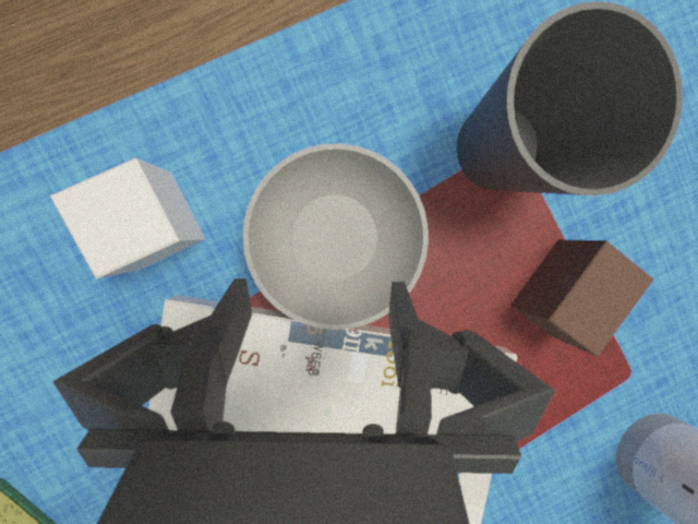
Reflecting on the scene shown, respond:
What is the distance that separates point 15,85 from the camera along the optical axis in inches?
31.91

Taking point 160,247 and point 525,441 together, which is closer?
point 160,247

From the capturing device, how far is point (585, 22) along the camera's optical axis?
0.541 feet

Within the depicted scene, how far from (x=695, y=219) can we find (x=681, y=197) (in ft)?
0.070

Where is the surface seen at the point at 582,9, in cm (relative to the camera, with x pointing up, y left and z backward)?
(11.1, -10.3, -15.6)

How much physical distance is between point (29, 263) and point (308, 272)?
178 millimetres

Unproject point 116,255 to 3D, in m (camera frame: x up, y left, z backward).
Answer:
(0.003, 0.123, -0.187)

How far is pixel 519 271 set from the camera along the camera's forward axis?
257mm

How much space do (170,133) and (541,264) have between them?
26.9 centimetres

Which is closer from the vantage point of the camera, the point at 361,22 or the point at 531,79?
the point at 531,79

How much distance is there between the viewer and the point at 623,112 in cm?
18.7

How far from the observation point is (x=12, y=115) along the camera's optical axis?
0.815 metres

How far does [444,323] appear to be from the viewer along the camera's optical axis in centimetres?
25.5

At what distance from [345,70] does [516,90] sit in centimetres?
11.0

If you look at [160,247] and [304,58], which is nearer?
[160,247]

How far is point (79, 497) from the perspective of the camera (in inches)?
9.54

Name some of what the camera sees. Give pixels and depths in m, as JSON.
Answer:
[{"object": "bowl", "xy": [334, 236], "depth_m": 0.239}, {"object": "cup", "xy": [577, 107], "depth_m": 0.210}, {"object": "cube", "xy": [128, 217], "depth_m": 0.186}, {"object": "block", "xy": [582, 293], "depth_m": 0.214}]

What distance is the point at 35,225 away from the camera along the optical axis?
0.226 m
